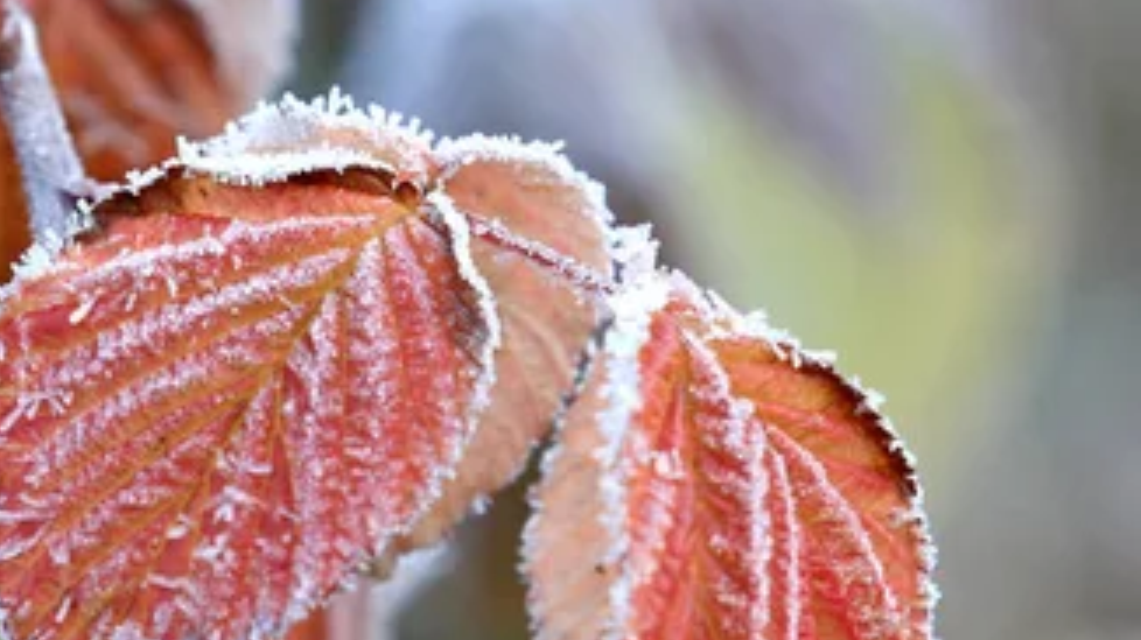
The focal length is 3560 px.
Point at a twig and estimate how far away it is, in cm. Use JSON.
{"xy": [40, 134], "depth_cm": 30.5}
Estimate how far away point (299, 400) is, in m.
0.279
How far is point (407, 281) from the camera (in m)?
0.282
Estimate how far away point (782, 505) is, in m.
0.279
